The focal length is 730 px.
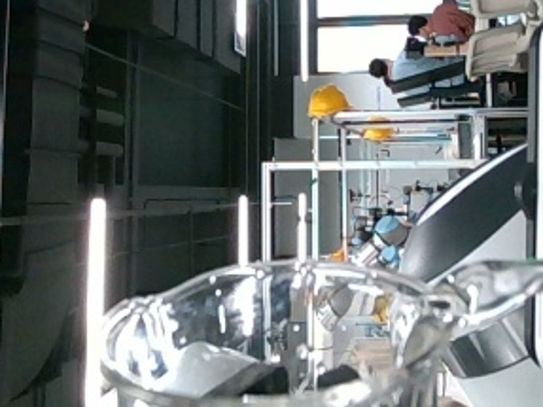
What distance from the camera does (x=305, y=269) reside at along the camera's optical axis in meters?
0.145

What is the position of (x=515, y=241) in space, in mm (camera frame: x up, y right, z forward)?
(-14, 88, 260)

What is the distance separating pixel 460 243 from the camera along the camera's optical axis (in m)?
0.276

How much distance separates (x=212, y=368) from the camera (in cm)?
13.2

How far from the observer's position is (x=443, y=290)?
13.0 cm

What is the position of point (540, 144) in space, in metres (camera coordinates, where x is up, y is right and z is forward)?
(0.016, 0.075, 0.197)

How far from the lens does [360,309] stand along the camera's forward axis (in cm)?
14.0

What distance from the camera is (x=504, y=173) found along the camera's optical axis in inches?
10.49

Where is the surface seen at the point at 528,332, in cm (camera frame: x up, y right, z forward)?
(-3.7, 7.4, 20.9)

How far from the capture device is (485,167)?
0.904 ft

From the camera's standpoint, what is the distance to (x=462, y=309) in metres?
0.132

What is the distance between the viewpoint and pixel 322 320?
14.2 centimetres

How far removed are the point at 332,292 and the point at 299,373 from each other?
1.6 centimetres
